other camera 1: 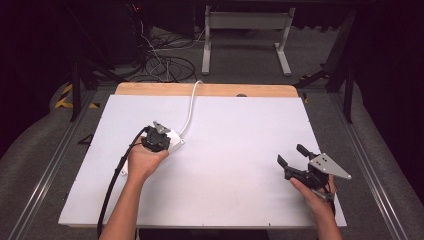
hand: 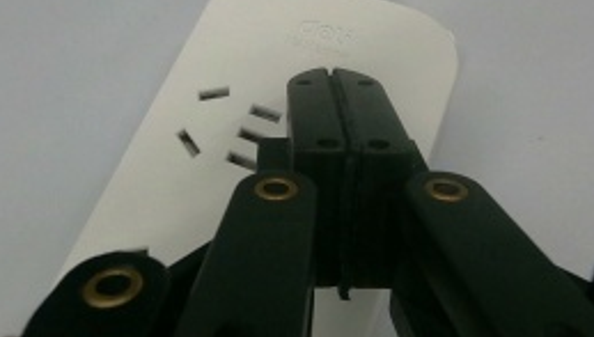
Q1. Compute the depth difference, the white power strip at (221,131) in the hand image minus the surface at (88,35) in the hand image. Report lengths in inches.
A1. -2.0

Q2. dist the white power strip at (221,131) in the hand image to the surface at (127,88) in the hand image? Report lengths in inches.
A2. 2.4

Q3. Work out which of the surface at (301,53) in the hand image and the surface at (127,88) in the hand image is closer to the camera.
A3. surface at (301,53) in the hand image

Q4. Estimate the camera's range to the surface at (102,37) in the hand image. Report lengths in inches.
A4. 6.7

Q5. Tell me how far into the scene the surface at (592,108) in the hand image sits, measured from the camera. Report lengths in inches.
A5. 5.6

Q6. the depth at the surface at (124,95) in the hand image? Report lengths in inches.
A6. 6.4

